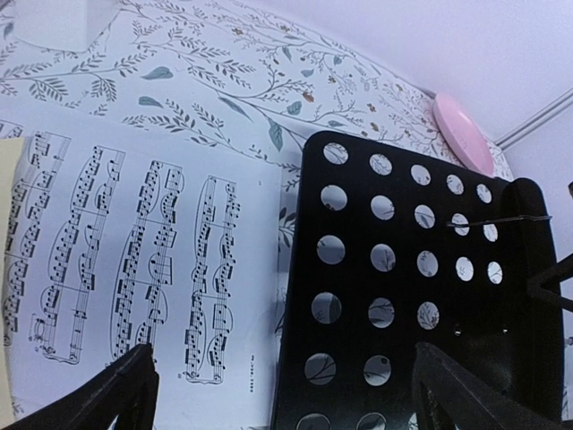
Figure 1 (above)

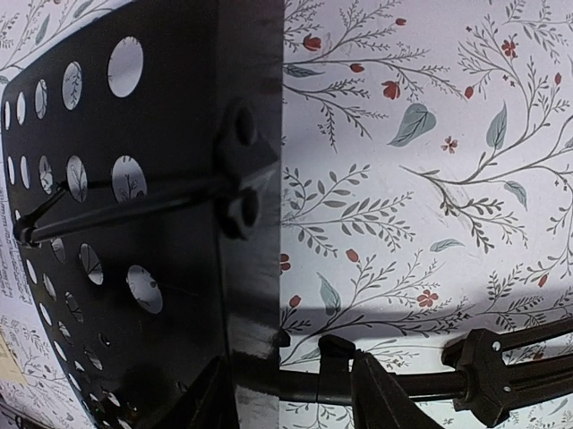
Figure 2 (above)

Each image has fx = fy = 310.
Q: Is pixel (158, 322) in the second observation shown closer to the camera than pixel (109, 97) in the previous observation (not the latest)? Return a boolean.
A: True
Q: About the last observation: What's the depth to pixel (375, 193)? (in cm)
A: 17.9 cm.
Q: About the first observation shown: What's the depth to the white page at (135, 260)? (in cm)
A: 18.4 cm.
